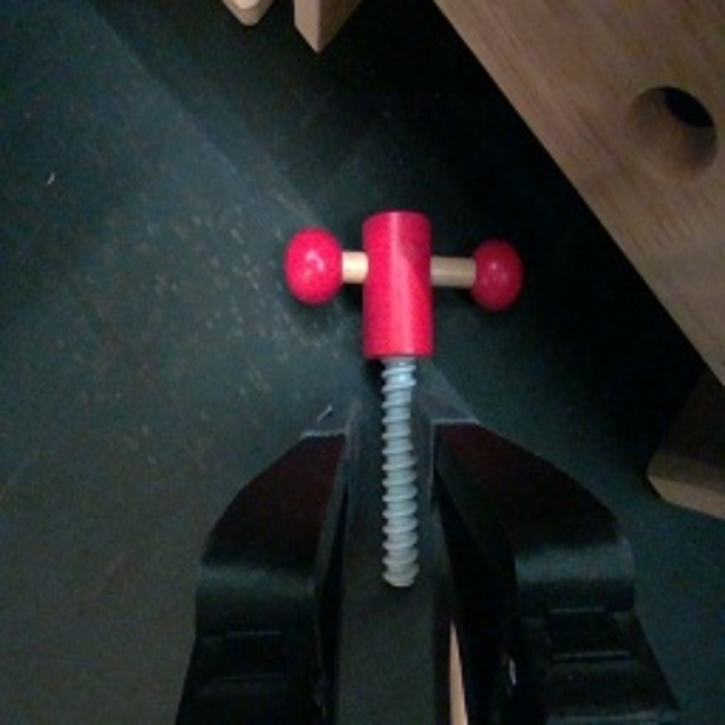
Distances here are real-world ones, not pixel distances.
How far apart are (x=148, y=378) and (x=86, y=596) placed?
4.0 centimetres

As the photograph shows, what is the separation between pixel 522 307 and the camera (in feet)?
0.38

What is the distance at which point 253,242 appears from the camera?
0.11 metres

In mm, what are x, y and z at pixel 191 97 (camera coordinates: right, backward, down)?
(-43, -110, -49)

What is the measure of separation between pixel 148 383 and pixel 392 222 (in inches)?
2.53

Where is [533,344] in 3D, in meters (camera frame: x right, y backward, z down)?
(0.044, -0.117, -0.003)

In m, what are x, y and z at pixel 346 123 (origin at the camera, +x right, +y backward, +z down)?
(-0.005, -0.114, -0.046)

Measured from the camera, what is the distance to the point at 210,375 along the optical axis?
4.24 inches

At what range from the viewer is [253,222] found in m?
0.11

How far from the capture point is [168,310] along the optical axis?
10.7 centimetres

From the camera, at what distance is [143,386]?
0.347ft

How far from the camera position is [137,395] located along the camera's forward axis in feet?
0.35

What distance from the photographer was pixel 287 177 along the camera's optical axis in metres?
0.11

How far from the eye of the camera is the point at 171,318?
10.7 centimetres
